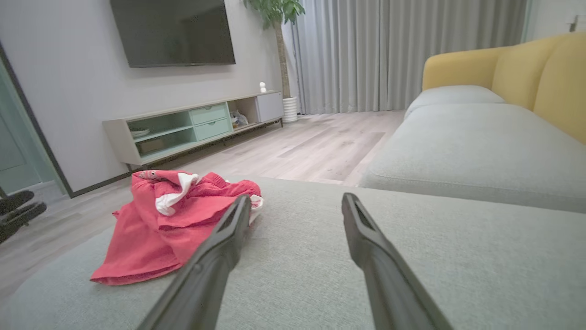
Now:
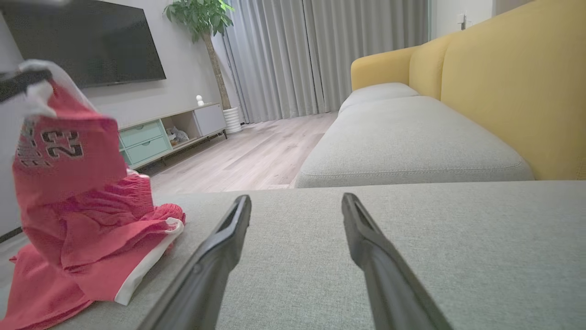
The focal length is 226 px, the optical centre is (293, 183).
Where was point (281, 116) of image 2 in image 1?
[338, 110]
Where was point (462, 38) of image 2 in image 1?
[573, 41]
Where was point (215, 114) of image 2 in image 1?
[275, 102]
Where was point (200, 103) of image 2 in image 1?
[263, 90]
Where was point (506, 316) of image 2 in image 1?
out of view
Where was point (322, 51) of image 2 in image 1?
[394, 45]
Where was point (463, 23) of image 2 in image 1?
[574, 23]
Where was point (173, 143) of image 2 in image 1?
[234, 125]
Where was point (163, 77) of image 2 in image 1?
[233, 62]
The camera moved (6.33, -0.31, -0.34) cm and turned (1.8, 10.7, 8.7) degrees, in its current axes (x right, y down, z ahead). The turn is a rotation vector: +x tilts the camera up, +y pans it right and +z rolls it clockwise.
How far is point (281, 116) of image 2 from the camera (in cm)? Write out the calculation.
Same point in image 1: (338, 110)
Lens distortion: small
With the camera's turn undone = (338, 110) rotated by (-1.8, -10.7, -8.7) degrees = (284, 116)
Parallax in x = 284 - 281 = 3 px, too small to triangulate
Depth ≈ 376.8 cm
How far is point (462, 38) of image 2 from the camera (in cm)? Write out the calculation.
Same point in image 1: (573, 41)
Lens distortion: too large to triangulate
Depth ≈ 99.9 cm
